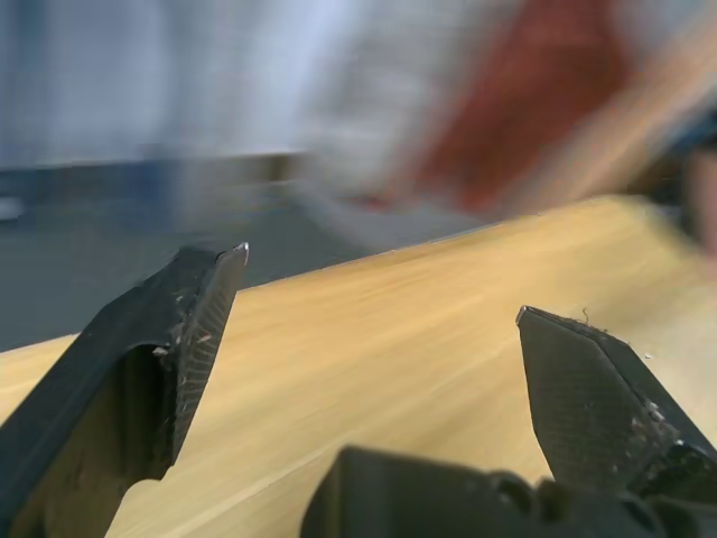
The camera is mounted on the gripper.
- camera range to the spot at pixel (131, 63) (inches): 32.7
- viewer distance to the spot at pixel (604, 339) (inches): 3.2
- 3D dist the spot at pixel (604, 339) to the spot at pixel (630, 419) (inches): 0.7
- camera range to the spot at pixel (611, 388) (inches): 2.9
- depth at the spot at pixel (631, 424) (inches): 2.7
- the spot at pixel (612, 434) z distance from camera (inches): 2.8
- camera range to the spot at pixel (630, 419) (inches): 2.7
